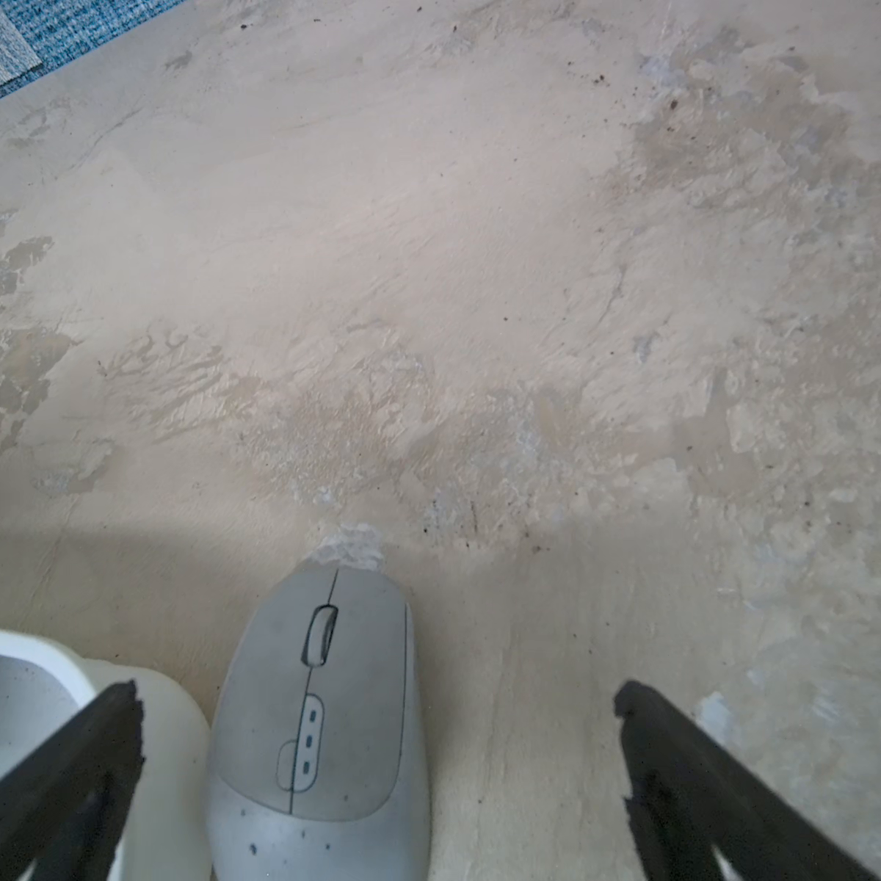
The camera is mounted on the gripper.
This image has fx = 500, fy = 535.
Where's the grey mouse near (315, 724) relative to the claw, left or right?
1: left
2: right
1
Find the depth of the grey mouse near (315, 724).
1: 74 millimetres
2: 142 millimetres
2
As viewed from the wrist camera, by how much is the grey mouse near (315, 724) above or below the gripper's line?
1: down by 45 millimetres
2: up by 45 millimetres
1
